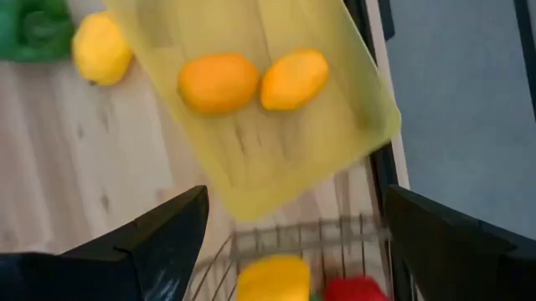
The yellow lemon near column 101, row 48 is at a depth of 9.5 inches.
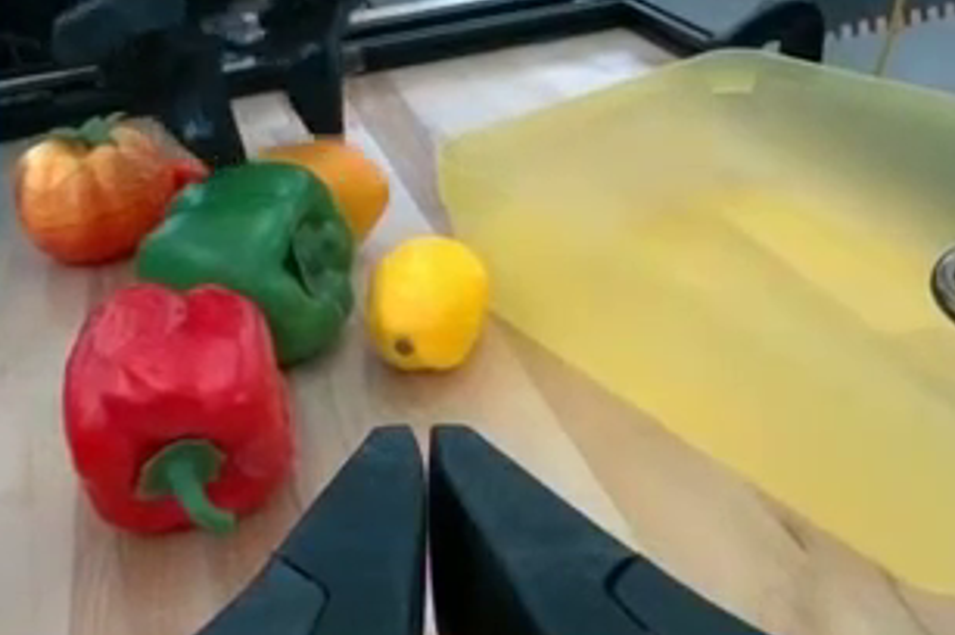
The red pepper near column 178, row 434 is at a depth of 12.0 inches.
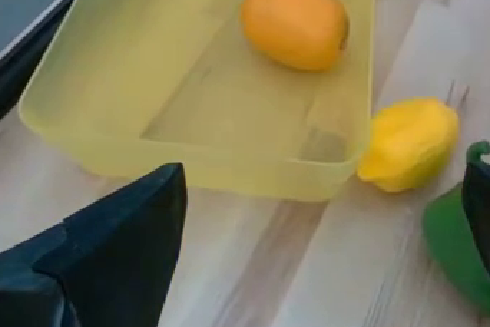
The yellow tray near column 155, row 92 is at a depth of 13.0 inches.
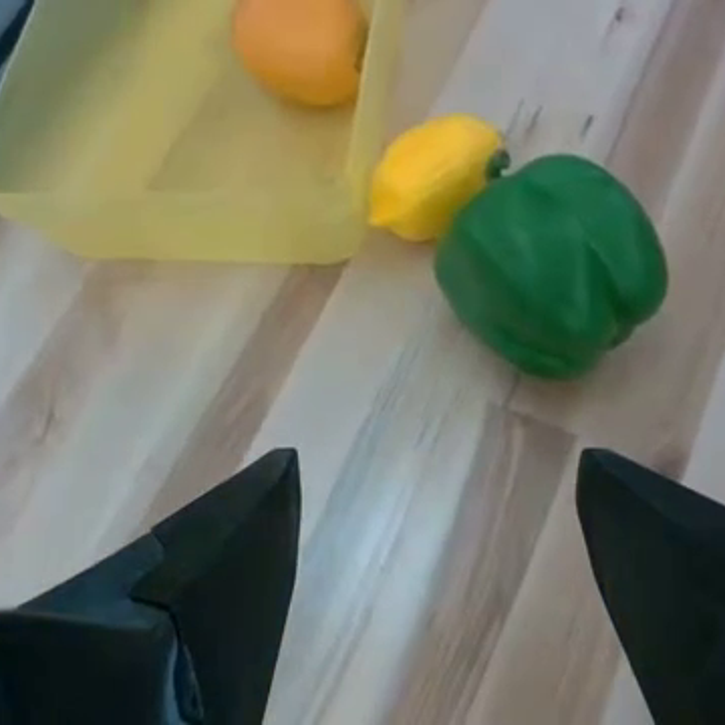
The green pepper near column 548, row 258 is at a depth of 9.2 inches.
